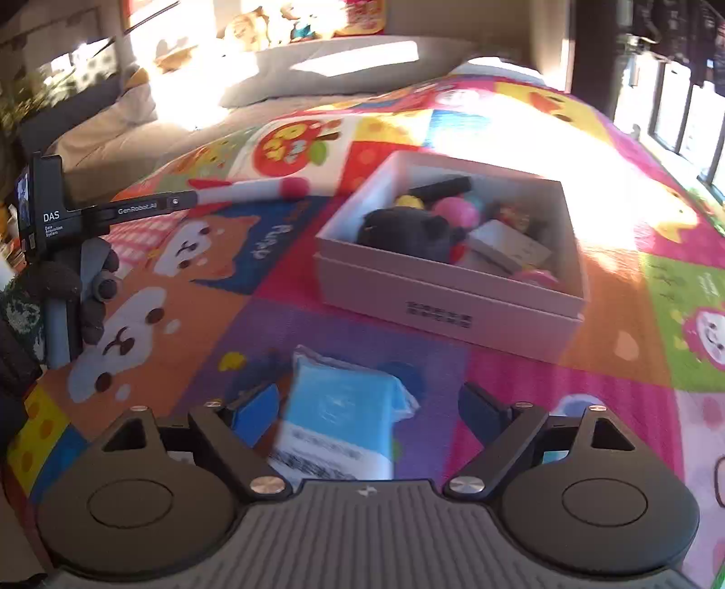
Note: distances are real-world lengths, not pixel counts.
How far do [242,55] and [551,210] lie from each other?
167.4cm

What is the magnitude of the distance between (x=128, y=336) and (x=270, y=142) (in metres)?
0.36

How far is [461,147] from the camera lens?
39.6cm

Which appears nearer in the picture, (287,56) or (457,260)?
(457,260)

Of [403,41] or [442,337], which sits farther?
[403,41]

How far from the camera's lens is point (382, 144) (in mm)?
418

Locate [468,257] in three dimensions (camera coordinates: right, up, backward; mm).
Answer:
(95, 46, -305)

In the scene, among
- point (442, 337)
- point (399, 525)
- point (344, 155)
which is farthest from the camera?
point (344, 155)

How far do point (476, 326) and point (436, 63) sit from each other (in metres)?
1.28

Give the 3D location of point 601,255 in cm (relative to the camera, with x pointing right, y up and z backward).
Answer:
(26.6, 5.8, -31.4)

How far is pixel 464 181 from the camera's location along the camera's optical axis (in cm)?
34.3

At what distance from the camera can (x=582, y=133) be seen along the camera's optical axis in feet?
1.27

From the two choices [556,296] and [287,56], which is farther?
[287,56]

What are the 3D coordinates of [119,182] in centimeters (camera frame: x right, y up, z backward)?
(-117.6, 58.6, -120.8)

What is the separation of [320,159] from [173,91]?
1787 mm

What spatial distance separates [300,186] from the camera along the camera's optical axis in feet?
1.34

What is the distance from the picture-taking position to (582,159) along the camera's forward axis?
369 mm

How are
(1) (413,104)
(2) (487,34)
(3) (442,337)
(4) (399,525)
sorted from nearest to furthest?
(4) (399,525) < (3) (442,337) < (1) (413,104) < (2) (487,34)

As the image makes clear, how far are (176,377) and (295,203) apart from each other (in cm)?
26.6

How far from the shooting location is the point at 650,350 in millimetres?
226

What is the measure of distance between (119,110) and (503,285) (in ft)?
8.33

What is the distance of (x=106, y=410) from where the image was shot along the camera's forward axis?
0.698ft

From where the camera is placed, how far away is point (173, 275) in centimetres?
32.9
